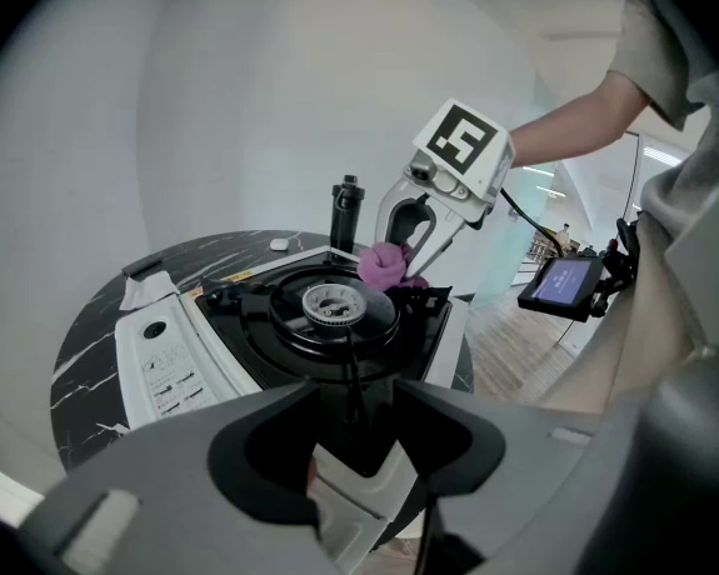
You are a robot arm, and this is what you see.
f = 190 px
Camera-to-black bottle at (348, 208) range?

It's about 0.468 m away.

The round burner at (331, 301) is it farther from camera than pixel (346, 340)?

Yes.

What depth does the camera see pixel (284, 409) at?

It's 0.074 m away.

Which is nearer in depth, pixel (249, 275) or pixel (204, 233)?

Going with pixel (249, 275).

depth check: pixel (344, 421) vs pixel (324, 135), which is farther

I'd go with pixel (324, 135).

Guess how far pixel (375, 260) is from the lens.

I'd say 0.196 m.

